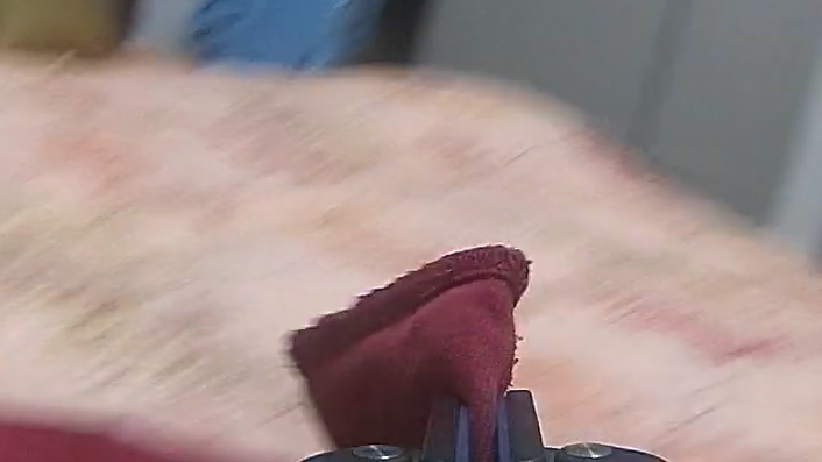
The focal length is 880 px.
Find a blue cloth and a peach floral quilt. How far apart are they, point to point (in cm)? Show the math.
Blue cloth: pixel (300, 9), depth ≈ 258.0 cm
Peach floral quilt: pixel (107, 246), depth ≈ 56.9 cm
Gap across the image ≈ 69.2 cm
Depth gap = 258.0 − 56.9 = 201.1 cm
Straight-line distance = √(gap across the image² + depth gap²) = √(69.2² + 201.1²) = 212.7 cm
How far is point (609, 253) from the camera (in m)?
1.001
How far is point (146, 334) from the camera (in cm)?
46.9
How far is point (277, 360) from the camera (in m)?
0.495
